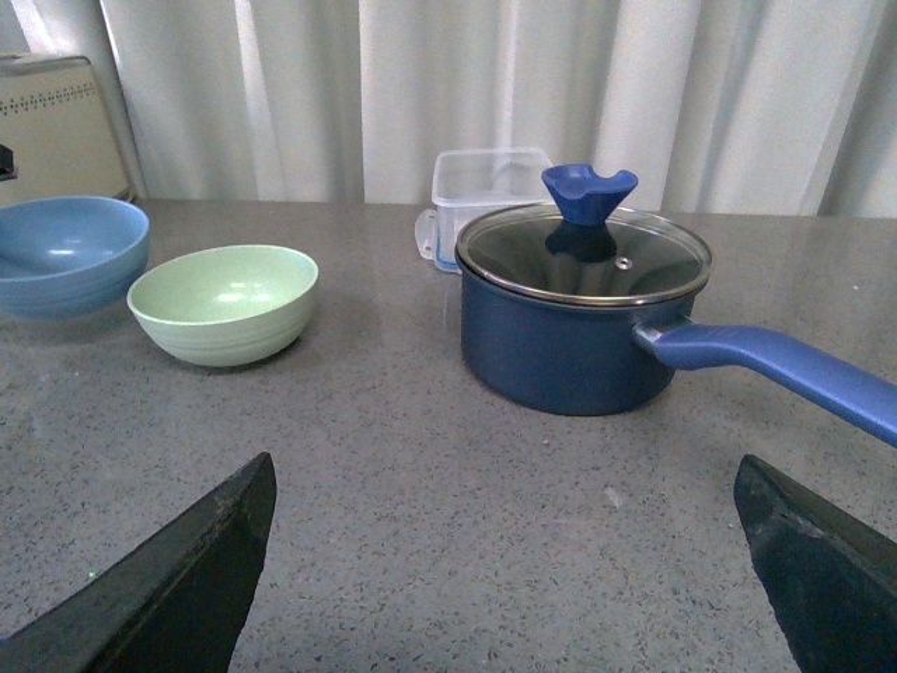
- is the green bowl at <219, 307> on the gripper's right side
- No
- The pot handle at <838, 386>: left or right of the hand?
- Right
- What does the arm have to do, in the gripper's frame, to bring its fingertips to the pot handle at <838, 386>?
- 15.9 cm to the right; 6.6 cm down; 12.2 cm forward
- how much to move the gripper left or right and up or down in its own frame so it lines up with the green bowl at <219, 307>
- 20.3 cm to the left; 14.0 cm down
